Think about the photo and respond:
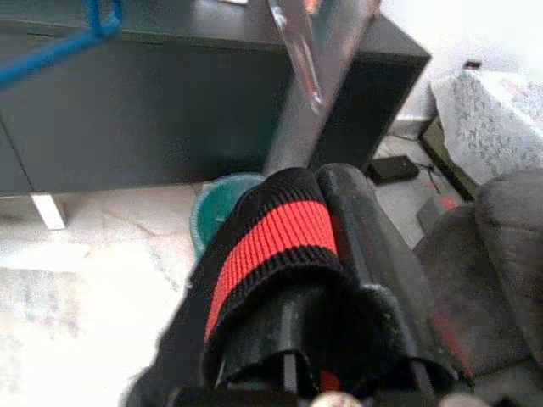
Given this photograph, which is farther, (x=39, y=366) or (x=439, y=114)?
(x=439, y=114)

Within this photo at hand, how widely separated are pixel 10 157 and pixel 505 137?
1.30 meters

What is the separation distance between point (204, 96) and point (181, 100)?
37 millimetres

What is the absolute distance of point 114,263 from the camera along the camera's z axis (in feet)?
2.51

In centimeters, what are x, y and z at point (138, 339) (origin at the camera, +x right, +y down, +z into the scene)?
(-26.6, 27.9, 67.8)

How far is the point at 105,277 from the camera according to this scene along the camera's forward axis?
741 millimetres

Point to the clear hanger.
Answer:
[314,59]

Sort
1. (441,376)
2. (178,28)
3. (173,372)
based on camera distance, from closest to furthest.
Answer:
(441,376)
(173,372)
(178,28)

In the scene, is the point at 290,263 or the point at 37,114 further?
the point at 37,114

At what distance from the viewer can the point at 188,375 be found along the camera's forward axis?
9.3 centimetres

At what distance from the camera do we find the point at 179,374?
0.10 meters

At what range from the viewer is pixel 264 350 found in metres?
0.07

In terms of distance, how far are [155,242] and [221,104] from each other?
0.40m

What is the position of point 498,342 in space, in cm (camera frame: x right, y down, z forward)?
(32.3, 20.3, 48.2)

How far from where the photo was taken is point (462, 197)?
1249 millimetres

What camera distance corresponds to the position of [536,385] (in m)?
0.43

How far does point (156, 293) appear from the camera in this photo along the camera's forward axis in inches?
29.18

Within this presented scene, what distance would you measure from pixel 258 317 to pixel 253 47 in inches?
20.50
